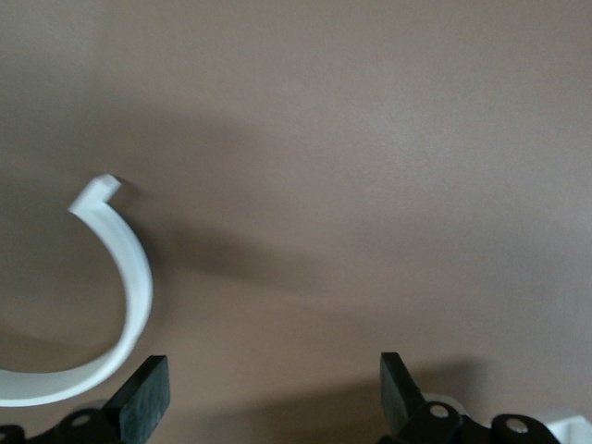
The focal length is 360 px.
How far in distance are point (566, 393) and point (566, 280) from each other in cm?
11.9

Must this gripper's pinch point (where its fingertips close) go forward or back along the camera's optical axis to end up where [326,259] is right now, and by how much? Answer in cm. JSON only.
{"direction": "forward", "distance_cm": 10.1}

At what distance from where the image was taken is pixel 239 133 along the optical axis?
0.764 feet

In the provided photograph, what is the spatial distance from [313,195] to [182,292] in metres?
0.116

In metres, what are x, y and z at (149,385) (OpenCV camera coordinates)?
(-0.055, 0.059, 0.131)

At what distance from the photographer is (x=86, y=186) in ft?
0.750

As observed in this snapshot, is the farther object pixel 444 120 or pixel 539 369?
pixel 539 369

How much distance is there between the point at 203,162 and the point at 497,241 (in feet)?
0.753

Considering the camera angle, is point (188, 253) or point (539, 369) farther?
point (539, 369)

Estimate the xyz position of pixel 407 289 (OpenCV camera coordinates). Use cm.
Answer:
(8.5, 4.9, 28.1)

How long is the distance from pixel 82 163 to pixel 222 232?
0.098 meters

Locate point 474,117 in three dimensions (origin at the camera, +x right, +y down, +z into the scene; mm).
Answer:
(124, -76, 251)

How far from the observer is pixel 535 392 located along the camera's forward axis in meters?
0.329

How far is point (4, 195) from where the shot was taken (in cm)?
22.3

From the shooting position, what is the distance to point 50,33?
0.669 ft

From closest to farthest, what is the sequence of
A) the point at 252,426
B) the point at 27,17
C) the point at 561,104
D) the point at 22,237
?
the point at 27,17
the point at 22,237
the point at 561,104
the point at 252,426

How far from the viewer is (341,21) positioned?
22.3 centimetres

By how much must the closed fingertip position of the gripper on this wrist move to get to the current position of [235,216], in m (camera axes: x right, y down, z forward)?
(-0.033, -0.068, 0.083)

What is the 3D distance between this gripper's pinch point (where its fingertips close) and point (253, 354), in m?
0.122

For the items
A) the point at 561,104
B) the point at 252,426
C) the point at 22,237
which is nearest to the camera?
the point at 22,237

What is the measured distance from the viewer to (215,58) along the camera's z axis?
0.219m

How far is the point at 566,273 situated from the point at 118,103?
363 millimetres

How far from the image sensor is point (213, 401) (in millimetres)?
284

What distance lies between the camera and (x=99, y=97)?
21.6 cm

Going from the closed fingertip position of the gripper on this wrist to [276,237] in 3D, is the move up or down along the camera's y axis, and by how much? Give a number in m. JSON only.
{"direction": "up", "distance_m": 0.054}

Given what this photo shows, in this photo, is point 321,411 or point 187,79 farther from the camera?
point 321,411

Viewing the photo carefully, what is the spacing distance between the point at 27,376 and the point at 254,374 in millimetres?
162
